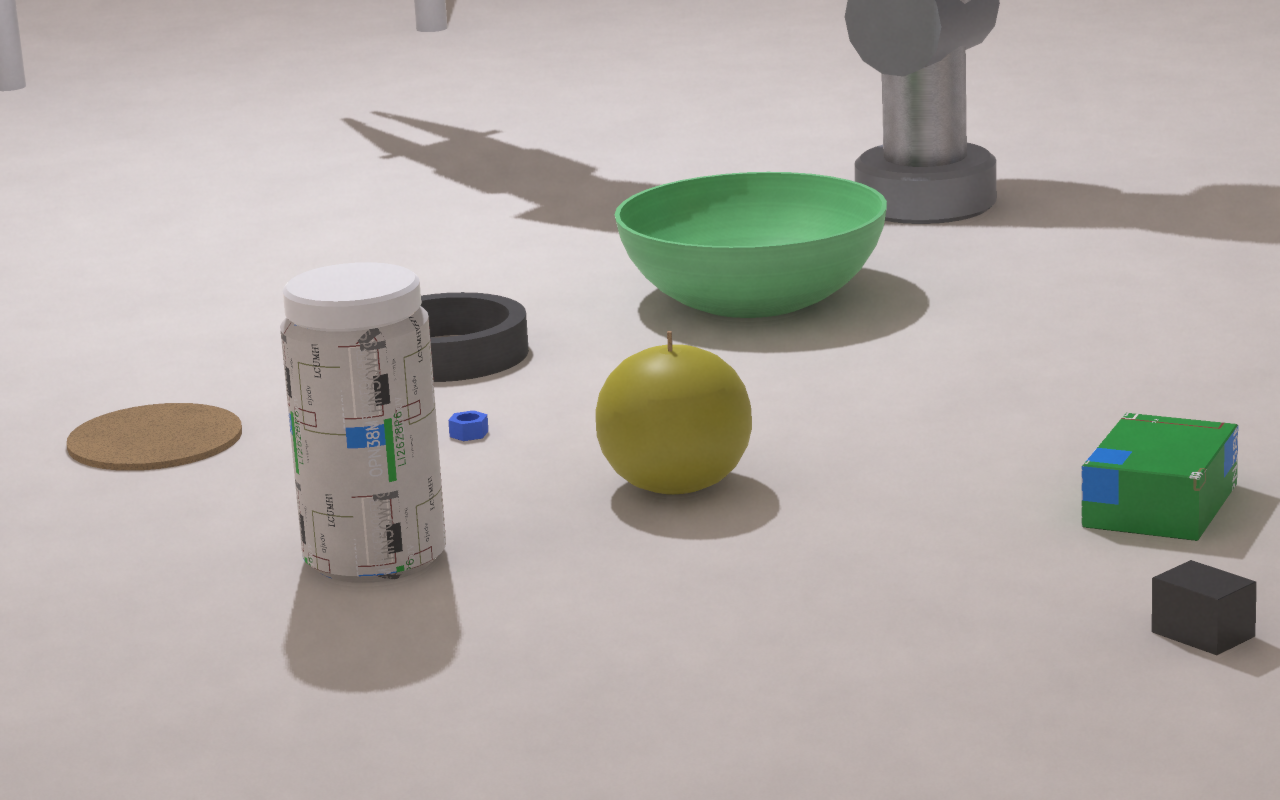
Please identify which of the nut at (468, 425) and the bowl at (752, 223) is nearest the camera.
nut
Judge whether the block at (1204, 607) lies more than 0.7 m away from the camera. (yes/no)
yes
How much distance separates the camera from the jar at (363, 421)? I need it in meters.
1.37
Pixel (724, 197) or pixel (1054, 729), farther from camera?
pixel (724, 197)
